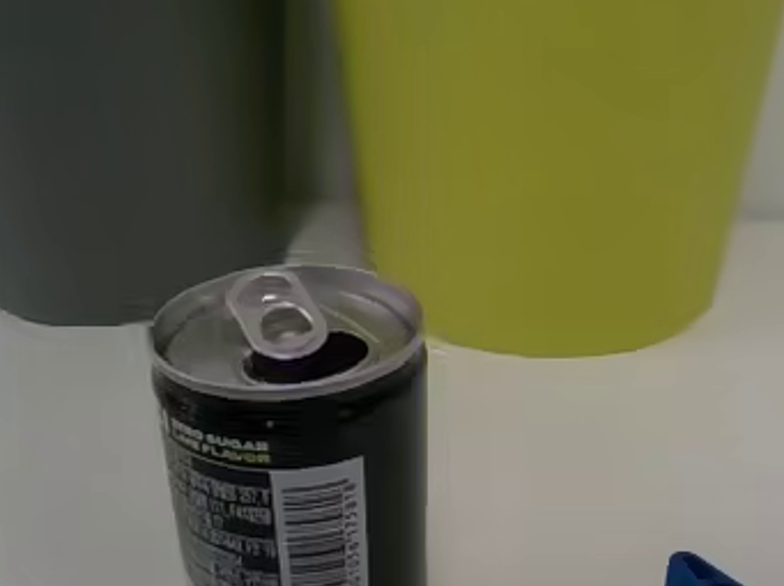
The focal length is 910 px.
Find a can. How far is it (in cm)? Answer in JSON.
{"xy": [293, 435], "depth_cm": 14.9}
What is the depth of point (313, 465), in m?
0.152
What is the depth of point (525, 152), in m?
0.324
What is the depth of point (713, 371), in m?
0.347
